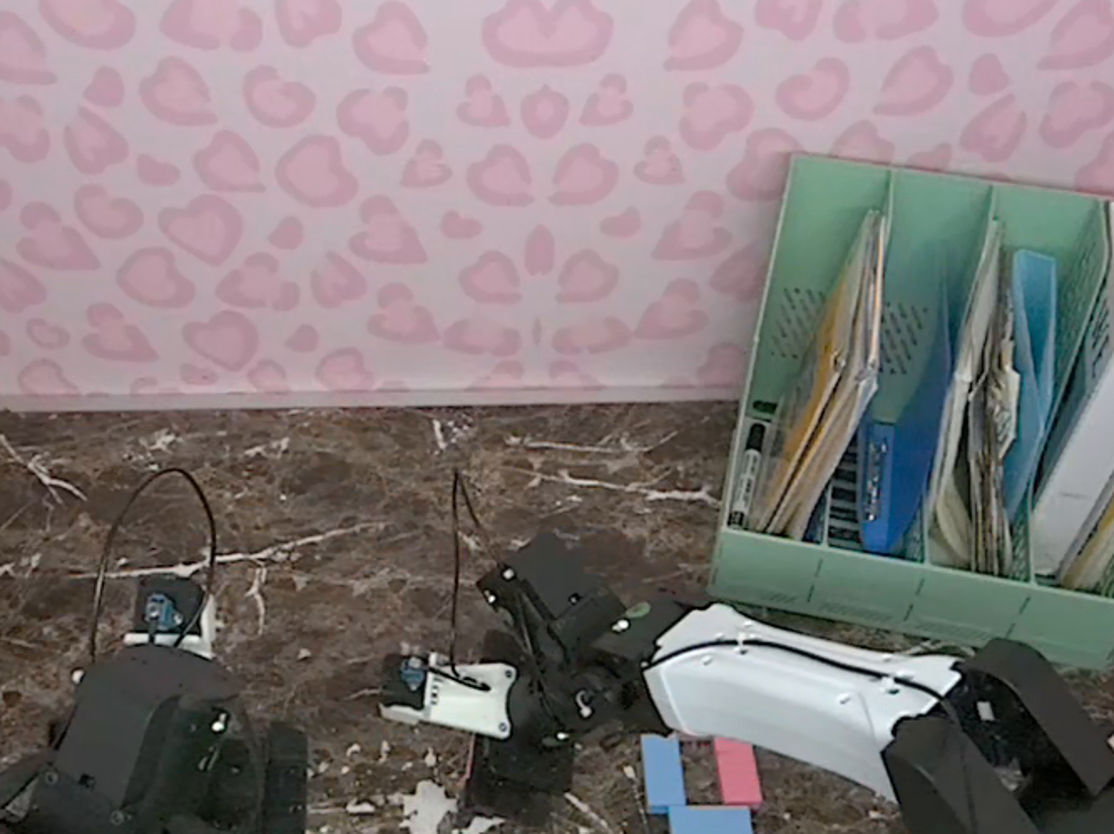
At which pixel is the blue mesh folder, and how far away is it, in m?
(895, 435), 1.199 m
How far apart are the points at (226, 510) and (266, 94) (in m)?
0.372
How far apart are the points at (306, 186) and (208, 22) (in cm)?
16.3
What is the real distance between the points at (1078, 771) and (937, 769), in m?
0.076
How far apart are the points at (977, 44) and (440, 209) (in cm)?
45.9
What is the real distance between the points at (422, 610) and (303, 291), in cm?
33.3
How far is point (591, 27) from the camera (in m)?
0.989
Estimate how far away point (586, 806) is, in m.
0.963
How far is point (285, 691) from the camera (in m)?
1.033
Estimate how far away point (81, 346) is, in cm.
123.1
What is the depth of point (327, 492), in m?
1.170
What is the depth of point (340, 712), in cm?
101.8
